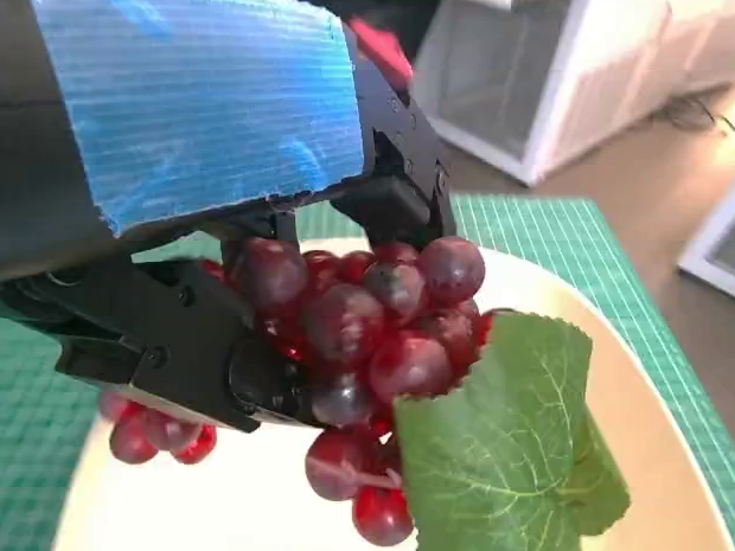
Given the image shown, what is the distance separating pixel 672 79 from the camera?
2050mm

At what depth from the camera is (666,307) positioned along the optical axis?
134.0 cm

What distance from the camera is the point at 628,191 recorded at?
1.780 meters

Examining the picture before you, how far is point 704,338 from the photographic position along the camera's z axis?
126.0cm

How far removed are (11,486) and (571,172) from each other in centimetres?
197.6

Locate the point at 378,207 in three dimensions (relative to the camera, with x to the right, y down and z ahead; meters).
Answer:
(0.003, -0.018, 0.126)

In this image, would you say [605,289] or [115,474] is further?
[605,289]

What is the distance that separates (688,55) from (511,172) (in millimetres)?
1017

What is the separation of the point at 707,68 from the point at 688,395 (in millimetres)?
2648

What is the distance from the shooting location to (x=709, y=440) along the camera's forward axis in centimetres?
24.4

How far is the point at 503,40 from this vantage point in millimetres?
1559

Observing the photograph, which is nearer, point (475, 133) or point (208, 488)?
point (208, 488)

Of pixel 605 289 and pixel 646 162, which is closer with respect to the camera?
pixel 605 289

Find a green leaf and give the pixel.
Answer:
[499,456]

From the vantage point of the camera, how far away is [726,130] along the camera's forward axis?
2.227 m

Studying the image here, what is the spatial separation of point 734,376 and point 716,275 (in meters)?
0.377

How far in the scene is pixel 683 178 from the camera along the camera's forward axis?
6.135 ft

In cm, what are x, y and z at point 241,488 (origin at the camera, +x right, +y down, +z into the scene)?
(-5.8, 9.7, 21.0)
